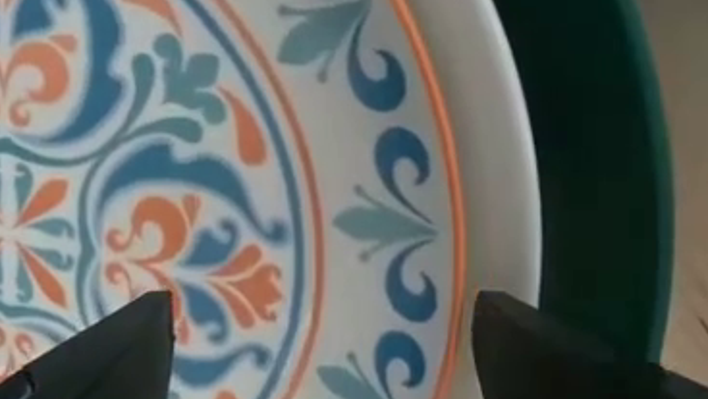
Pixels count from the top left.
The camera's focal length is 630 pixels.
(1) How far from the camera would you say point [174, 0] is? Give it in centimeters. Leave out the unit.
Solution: 12
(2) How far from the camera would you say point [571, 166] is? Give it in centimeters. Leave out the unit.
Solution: 12
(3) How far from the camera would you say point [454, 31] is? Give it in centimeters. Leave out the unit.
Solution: 11
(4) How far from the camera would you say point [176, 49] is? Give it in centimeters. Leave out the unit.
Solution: 12
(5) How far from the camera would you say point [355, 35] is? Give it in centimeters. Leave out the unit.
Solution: 11
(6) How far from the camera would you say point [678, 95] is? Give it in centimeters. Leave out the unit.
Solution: 13
